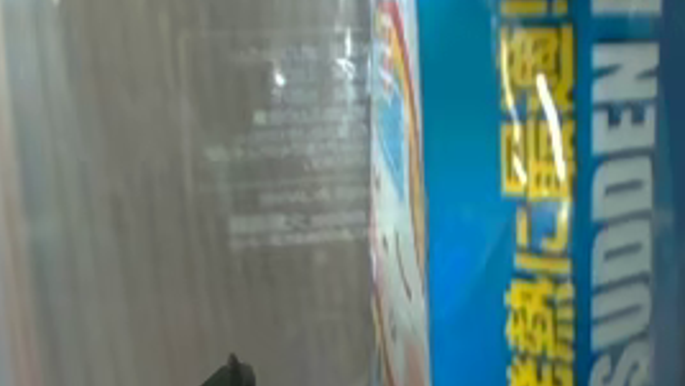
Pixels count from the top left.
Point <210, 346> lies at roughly 17.3 cm from the camera.
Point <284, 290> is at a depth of 17.2 cm.
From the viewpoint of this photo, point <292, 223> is 16.9 cm away.
